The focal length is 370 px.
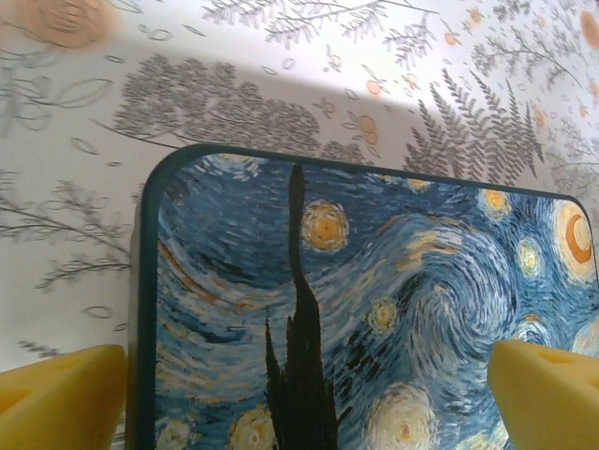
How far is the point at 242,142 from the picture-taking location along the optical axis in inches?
6.40

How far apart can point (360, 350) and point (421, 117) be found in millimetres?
177

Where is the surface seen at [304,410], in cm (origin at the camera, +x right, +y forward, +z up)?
(0.0, 7.9, -4.0)

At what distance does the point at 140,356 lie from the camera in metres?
0.068

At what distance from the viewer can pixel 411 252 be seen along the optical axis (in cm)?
9.6

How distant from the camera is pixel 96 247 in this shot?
0.129 meters

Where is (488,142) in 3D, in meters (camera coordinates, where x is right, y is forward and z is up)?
(0.129, 0.253, 0.058)

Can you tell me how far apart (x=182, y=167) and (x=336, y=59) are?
0.488ft

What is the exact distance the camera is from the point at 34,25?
0.129 meters

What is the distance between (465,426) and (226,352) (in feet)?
0.232

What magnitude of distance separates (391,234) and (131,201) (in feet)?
0.322

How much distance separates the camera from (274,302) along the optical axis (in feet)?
0.264

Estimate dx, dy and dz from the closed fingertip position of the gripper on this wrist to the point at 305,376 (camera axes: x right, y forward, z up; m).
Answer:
(-0.001, -0.014, 0.001)

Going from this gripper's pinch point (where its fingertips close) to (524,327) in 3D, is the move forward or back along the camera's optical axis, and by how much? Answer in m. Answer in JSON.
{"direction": "forward", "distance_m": 0.025}

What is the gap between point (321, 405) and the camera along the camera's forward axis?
80 mm

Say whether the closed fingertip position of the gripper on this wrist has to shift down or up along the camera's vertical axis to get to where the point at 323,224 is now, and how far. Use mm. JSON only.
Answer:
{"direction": "up", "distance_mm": 35}

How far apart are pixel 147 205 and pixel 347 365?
0.056 m

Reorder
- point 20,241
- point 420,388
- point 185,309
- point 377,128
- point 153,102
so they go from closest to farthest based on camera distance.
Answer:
point 185,309 < point 420,388 < point 20,241 < point 153,102 < point 377,128

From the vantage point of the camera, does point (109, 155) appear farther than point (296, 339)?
Yes

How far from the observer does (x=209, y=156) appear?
0.260ft

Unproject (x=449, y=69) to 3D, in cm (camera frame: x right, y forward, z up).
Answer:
(9.9, 24.3, 10.4)

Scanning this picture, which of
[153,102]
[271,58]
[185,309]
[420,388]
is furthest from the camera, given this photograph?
[271,58]

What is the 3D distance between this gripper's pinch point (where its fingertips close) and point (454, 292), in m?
0.045

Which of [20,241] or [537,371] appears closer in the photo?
[537,371]

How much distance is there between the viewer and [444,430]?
0.095m

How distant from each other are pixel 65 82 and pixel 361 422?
0.148 metres
